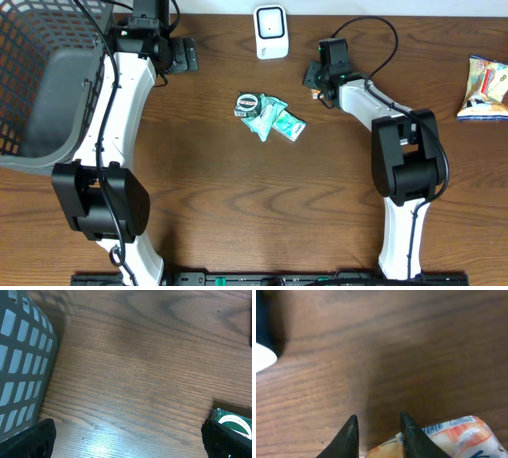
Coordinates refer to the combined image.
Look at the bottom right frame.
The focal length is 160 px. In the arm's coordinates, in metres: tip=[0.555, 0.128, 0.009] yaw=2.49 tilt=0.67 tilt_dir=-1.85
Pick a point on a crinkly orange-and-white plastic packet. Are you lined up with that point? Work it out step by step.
Crinkly orange-and-white plastic packet: pixel (454, 436)
Going straight down, the gripper lands at: (381, 424)
Error right in the picture ≈ 0.046 m
Error up in the picture ≈ -0.004 m
Picture right, in the arm's axes = (cos(yaw), sin(yaw)) = (cos(2.49), sin(2.49)) = (-0.795, 0.606)
Picture up, in the arm's axes = (-sin(yaw), cos(yaw)) = (-0.606, -0.795)
Move = error right · picture right + error up · picture up = 0.046 · (-0.795, 0.606) + (-0.004) · (-0.606, -0.795) = (-0.034, 0.031) m
New position = tip + move = (0.555, 0.128) + (-0.034, 0.031) = (0.521, 0.159) m
Length of the move = √((-0.034)² + 0.031²) = 0.046 m
Lined up (within 0.02 m)? 0.046 ≥ 0.02, so no
